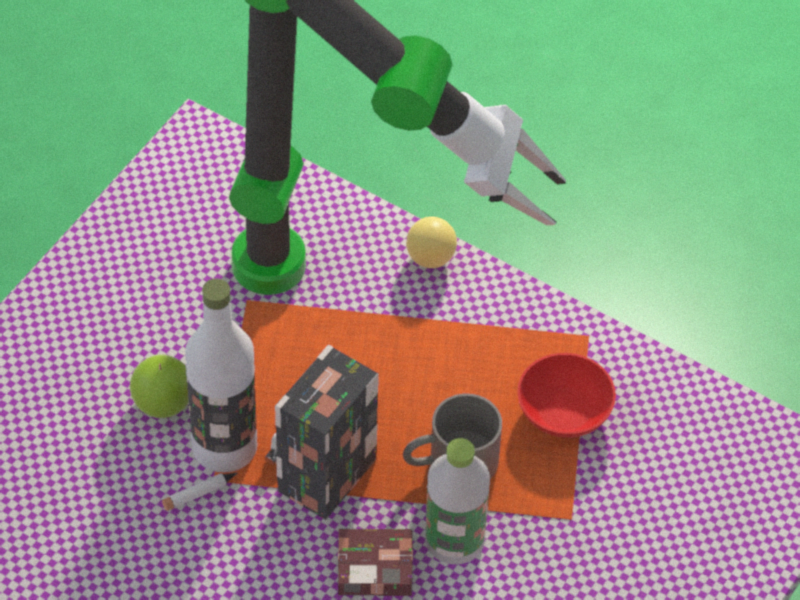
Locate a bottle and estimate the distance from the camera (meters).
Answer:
(457, 504), 3.113 meters

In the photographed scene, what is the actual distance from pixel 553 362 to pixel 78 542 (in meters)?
0.595

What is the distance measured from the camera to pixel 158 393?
3.274m

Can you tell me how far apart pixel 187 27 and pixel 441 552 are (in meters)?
1.896

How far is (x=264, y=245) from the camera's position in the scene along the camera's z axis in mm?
3383

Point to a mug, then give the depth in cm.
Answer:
(462, 423), 330.3 cm

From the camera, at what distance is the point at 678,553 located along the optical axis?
322.8cm

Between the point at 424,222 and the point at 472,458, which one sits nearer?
the point at 472,458

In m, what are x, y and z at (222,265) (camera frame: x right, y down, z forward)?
(-0.216, -0.042, 3.460)

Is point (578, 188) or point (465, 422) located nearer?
point (465, 422)

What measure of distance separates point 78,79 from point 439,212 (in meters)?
0.670

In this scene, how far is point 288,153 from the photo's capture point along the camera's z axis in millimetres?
3267

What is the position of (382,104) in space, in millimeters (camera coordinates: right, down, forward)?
(-18, -206, 2992)

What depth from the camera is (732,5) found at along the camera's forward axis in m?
4.946

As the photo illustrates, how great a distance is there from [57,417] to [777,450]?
2.760 ft

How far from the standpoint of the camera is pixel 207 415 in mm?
3191

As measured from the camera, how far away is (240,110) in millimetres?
4782

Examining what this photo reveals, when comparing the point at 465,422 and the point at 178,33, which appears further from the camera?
the point at 178,33

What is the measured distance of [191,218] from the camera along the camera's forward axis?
3.503 m
